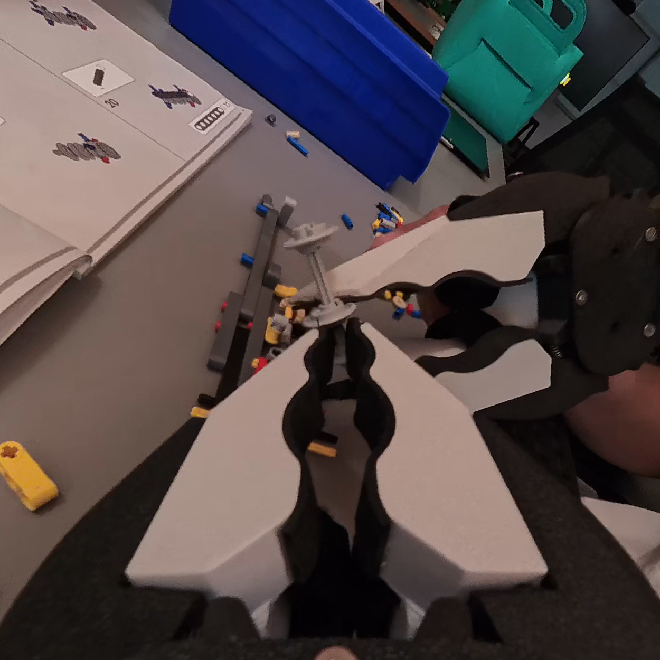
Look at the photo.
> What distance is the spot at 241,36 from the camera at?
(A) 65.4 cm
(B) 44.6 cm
B
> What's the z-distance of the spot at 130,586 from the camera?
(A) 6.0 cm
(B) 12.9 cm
A
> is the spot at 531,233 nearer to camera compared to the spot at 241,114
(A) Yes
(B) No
A
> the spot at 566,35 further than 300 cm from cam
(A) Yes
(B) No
B
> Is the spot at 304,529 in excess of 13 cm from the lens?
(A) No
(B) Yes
A
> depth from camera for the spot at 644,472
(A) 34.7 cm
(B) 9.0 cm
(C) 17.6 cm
A
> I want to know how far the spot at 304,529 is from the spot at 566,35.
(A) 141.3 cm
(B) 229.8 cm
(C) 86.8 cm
A
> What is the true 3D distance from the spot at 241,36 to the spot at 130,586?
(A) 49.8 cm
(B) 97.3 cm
A
